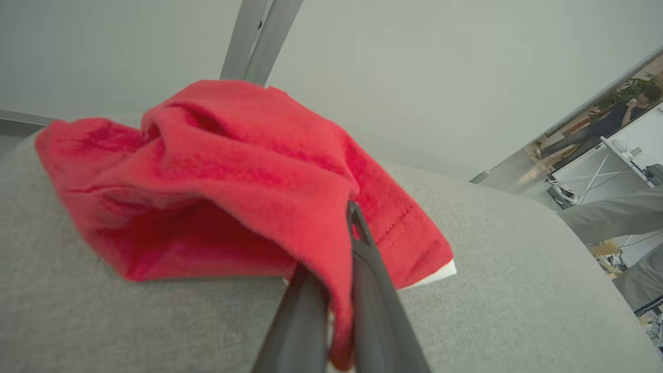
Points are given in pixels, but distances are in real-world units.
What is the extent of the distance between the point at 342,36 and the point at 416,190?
0.300 meters

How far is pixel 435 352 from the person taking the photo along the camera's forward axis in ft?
0.519

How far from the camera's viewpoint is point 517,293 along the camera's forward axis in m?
0.250

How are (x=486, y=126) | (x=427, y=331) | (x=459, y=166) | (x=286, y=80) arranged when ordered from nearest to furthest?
(x=427, y=331) < (x=286, y=80) < (x=486, y=126) < (x=459, y=166)

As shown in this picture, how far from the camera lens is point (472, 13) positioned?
449 mm

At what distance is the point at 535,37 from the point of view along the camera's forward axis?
0.533 meters

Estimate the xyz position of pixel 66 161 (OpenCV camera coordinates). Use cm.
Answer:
(-12.6, -1.1, 11.5)

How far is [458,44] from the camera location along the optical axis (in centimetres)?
49.5

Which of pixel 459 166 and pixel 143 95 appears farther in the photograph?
pixel 459 166

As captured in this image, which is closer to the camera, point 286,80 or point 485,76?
point 286,80

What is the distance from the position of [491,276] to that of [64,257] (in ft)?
1.032

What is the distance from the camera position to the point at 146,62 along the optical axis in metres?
0.372

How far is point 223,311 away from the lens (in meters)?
0.119

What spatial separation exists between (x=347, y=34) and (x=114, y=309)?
45.8 centimetres

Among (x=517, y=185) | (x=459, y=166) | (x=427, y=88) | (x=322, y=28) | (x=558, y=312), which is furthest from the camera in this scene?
(x=517, y=185)

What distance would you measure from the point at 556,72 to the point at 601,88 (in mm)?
280

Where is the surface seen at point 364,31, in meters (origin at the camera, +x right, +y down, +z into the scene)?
(0.058, -0.261, 0.426)

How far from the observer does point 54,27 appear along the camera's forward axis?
0.303 meters

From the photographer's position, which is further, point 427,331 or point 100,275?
point 427,331

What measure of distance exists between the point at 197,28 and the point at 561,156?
3.912 metres

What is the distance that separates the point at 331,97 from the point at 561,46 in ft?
1.877

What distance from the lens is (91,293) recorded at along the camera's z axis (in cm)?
10.3

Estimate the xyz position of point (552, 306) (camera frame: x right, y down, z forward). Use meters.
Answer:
(0.245, 0.133, 0.270)
